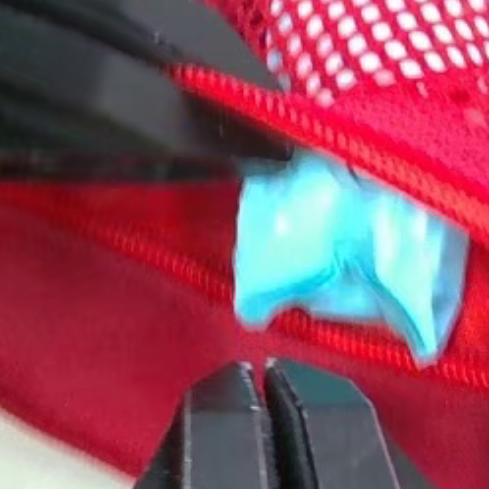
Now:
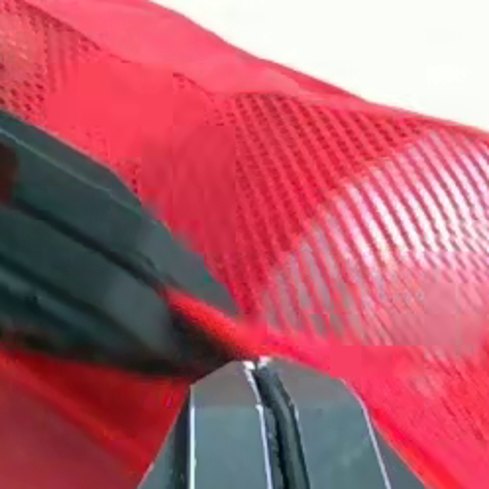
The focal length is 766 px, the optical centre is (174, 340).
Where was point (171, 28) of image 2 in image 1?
out of view
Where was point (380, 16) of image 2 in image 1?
out of view
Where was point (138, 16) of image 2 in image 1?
out of view
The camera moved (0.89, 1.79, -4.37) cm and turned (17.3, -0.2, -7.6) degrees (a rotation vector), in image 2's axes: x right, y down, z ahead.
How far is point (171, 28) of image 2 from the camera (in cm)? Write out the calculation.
In image 1: out of view, so can't triangulate
Depth: about 24.1 cm
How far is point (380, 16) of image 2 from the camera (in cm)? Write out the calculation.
In image 1: out of view, so can't triangulate
Depth: about 27.7 cm
